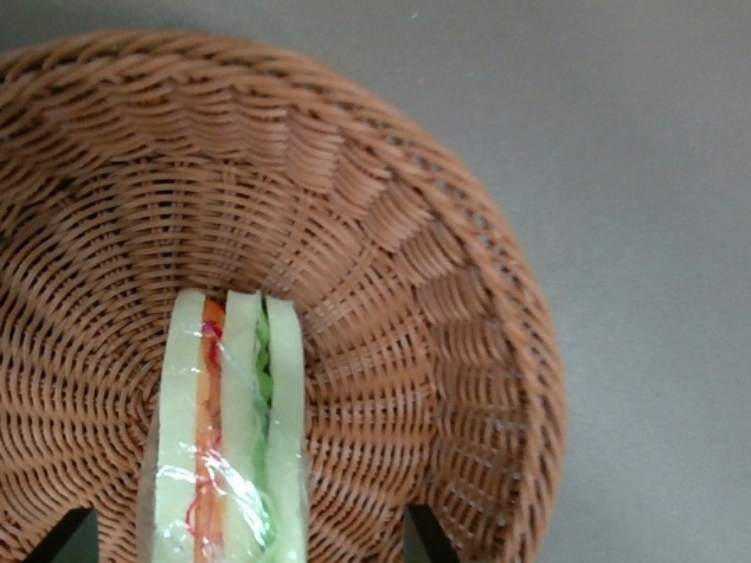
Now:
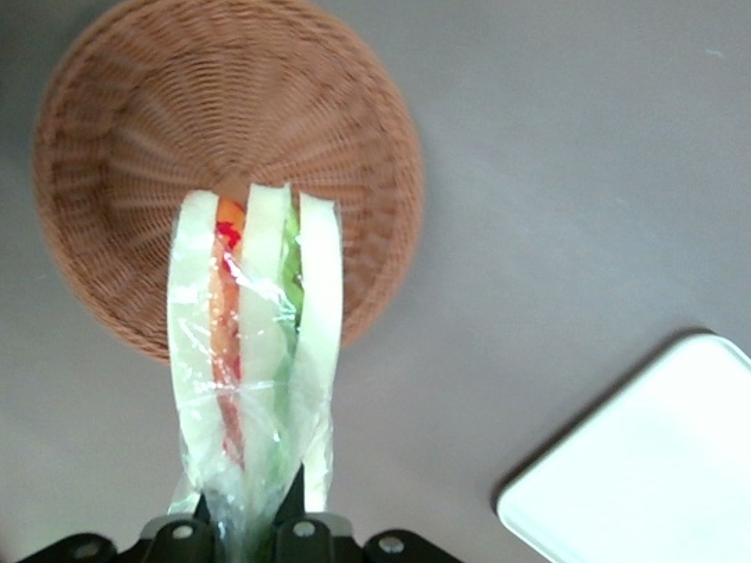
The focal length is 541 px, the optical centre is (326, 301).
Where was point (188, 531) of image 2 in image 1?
on the gripper
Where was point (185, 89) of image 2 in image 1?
[128, 222]
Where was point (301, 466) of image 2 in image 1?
moved
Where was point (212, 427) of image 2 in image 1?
out of view
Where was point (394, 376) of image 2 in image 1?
out of view
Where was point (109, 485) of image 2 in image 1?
out of view
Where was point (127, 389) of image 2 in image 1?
out of view
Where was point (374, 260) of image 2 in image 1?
out of view
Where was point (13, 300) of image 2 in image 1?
out of view
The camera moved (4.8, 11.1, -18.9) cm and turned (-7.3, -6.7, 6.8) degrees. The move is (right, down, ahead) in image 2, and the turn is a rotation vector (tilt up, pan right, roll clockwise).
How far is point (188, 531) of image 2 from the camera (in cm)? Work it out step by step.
Match in image 1: it moves with the camera, so can't triangulate
Depth by eye ≈ 12.2 cm
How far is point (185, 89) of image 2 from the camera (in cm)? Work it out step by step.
Match in image 1: (128, 222)
Lens distortion: small
Without the rotation = (128, 222) rotated by (7.3, 6.7, -6.8) degrees = (181, 175)
Disparity in y = 175 − 89 = 86 px
Pixels from centre = 175 − 301 = -126 px
Depth = (focal length × move down − pixels from centre × move ahead) ÷ disparity = (541 × 11.1 − (-126) × (-18.9)) ÷ 86 = (6005.1 − 2381.4) ÷ 86 = 3623.7 ÷ 86 = 42.1 cm
